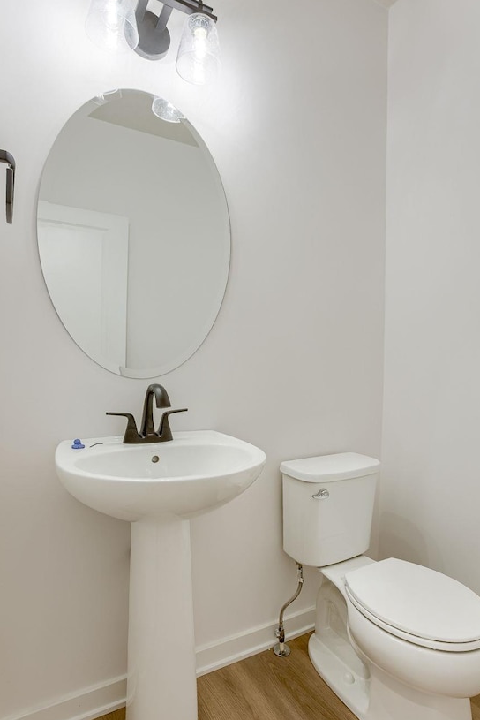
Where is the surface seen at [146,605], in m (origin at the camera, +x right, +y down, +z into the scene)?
(-0.25, 0.66, 1.22)

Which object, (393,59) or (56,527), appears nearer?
(56,527)

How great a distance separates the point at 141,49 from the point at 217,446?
1.25 metres

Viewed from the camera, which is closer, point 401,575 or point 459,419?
point 401,575

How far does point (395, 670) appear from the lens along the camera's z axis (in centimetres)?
116

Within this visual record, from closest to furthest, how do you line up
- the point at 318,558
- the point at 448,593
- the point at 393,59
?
the point at 448,593 → the point at 318,558 → the point at 393,59

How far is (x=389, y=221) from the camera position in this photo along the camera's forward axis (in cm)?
206

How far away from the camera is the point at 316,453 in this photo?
1870 mm

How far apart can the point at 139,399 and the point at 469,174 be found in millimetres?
1436

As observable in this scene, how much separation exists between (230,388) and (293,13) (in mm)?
1442

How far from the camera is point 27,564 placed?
132 cm

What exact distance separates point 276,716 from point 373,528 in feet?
2.85

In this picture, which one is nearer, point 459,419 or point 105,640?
point 105,640

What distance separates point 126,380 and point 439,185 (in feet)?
4.65

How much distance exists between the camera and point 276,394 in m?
1.77

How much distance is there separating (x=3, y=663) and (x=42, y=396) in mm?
761

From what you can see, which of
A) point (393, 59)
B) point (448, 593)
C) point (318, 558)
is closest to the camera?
point (448, 593)

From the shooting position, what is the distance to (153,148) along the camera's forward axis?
1.52 meters

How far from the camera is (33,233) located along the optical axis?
1.34m

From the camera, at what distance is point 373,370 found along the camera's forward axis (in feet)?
6.69

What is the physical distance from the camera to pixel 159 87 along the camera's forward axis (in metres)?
1.52

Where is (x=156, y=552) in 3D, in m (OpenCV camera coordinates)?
(-0.22, 0.52, 1.22)

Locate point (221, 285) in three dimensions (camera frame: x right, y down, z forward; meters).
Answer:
(-0.06, -0.26, 1.63)
